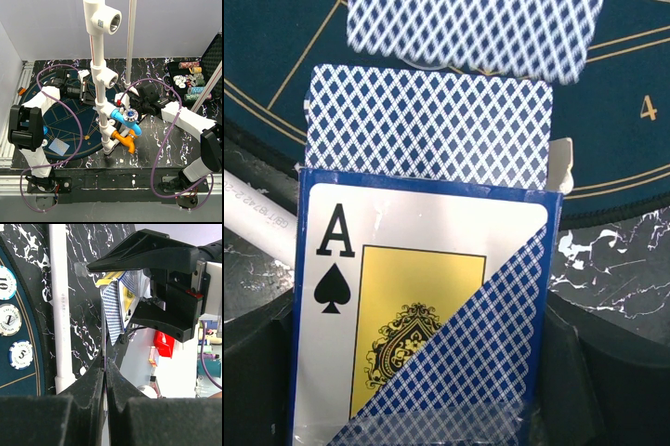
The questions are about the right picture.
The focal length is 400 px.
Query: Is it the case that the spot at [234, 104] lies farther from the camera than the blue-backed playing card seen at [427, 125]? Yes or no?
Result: yes
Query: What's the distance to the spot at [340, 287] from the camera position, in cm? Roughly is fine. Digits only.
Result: 10
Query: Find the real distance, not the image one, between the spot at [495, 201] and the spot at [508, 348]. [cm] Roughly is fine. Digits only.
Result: 4
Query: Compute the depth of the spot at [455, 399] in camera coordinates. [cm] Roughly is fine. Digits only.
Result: 10
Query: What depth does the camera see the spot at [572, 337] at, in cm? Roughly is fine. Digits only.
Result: 9
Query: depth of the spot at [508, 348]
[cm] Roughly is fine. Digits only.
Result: 10
